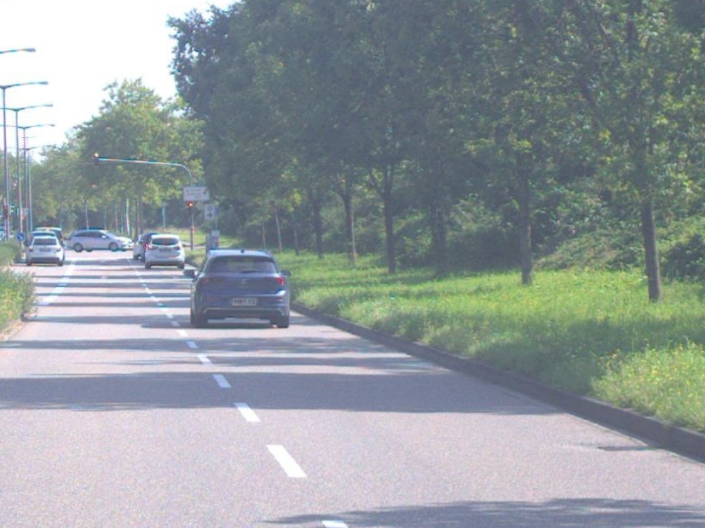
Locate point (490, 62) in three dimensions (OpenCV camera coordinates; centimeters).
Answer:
(212, -307, 4491)

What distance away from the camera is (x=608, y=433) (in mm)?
24319

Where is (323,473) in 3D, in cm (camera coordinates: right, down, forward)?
(-19, 140, 1954)

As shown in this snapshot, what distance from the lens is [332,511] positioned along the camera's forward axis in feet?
55.3

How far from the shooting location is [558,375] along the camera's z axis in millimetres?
30507

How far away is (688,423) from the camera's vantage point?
2254 cm

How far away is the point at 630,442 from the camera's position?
2313 centimetres

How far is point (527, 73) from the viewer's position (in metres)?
49.4

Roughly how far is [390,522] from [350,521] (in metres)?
0.22

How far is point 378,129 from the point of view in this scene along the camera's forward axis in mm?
73087

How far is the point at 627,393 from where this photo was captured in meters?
26.0

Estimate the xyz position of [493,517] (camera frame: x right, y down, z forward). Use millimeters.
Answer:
(799, 1434, 16658)

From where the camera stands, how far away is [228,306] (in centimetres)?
5274
